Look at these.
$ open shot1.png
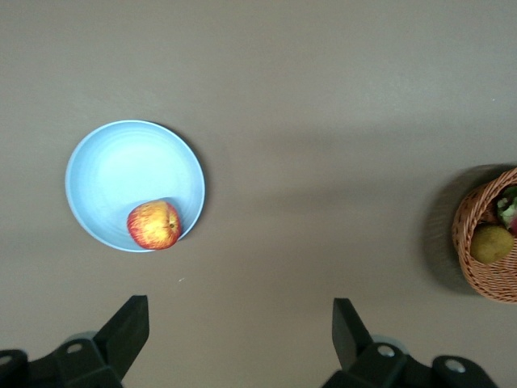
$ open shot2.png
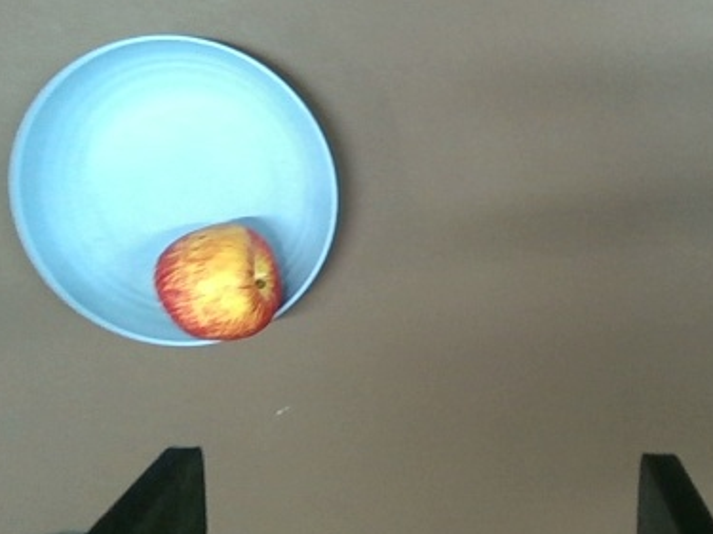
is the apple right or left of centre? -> left
